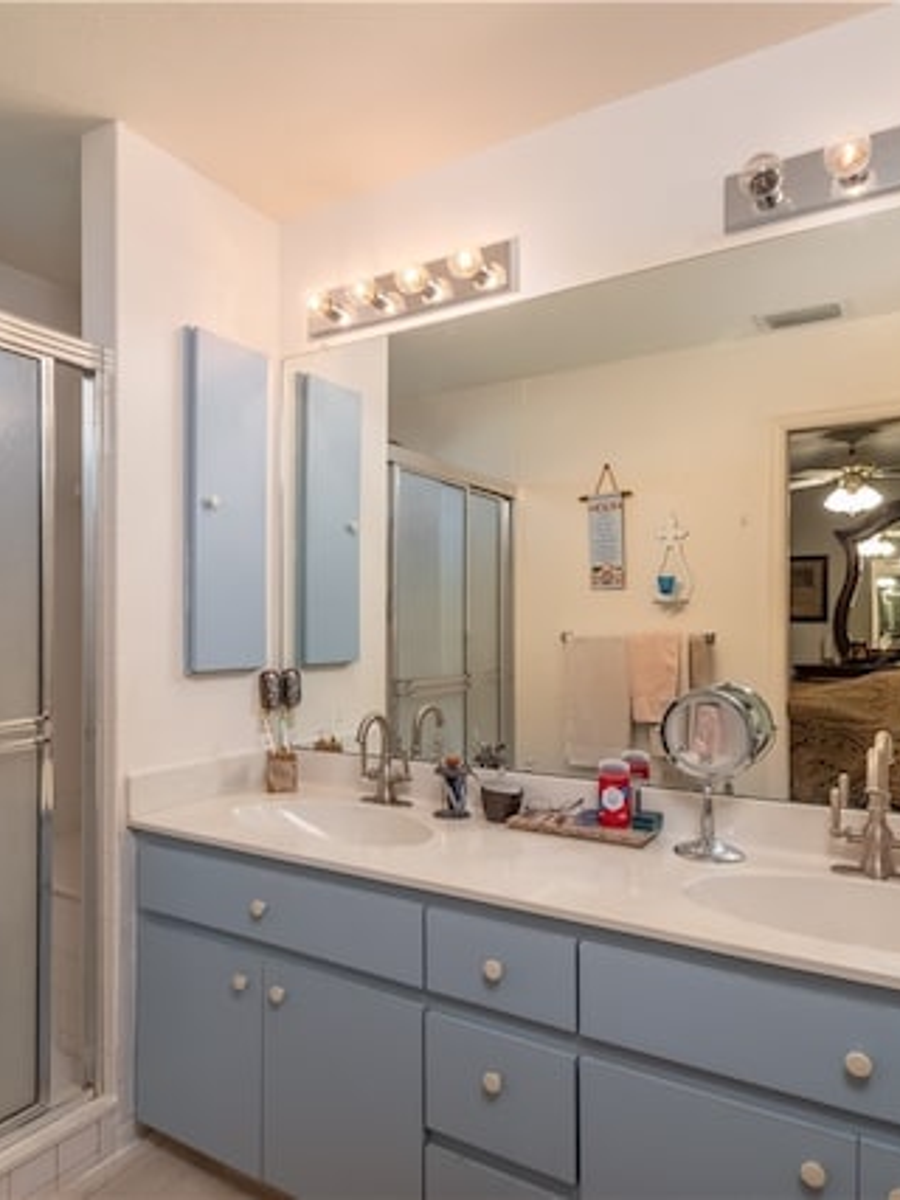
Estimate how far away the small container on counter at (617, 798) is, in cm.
178.3
